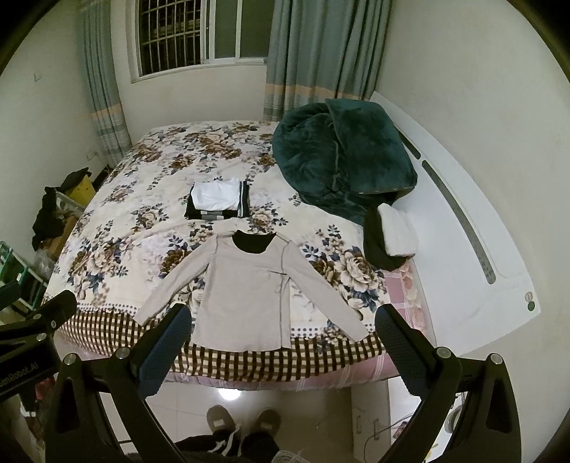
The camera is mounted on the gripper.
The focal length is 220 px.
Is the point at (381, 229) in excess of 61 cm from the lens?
yes
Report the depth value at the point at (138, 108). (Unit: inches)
57.2
